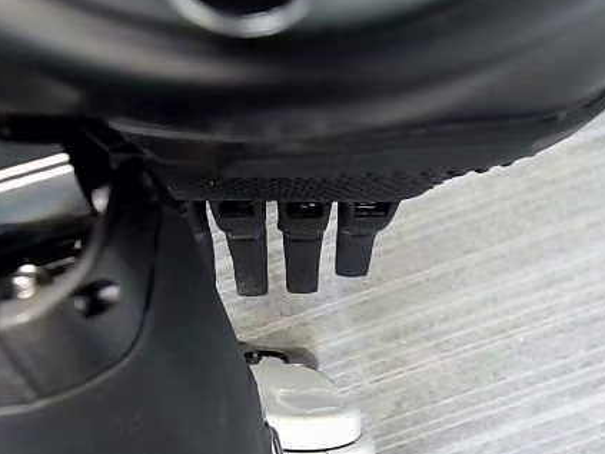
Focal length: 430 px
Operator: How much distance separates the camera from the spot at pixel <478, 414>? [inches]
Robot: 24.0 inches
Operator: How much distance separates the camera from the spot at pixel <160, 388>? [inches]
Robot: 2.4 inches
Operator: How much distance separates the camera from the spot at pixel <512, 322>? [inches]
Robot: 24.7 inches
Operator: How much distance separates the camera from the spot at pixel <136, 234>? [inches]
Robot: 2.5 inches
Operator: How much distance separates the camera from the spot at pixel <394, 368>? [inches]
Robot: 24.2 inches
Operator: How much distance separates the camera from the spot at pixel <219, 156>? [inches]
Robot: 2.9 inches
